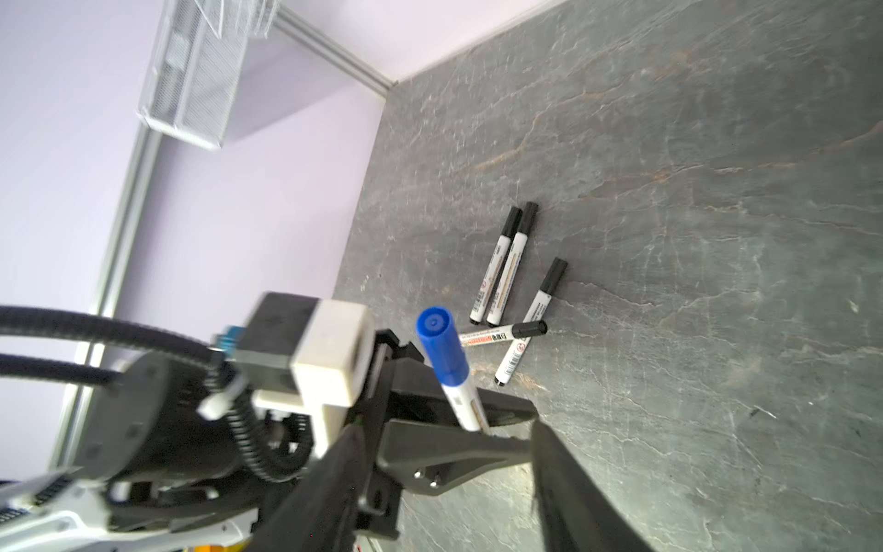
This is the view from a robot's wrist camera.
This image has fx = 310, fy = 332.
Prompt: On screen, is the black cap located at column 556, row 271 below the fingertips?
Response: No.

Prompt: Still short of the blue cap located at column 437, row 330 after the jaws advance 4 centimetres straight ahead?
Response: No.

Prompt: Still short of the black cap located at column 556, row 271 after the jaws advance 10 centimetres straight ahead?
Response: Yes.

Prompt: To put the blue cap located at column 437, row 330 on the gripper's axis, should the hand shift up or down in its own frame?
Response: To aim directly at the blue cap located at column 437, row 330, the end effector must shift, in its own frame, up.

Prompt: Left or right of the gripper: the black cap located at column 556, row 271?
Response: For alignment with the black cap located at column 556, row 271, the direction of travel is right.

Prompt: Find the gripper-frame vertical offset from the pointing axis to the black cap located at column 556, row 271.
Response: The up/down move of the end effector in its own frame that lines it up with the black cap located at column 556, row 271 is 5.1 centimetres down.

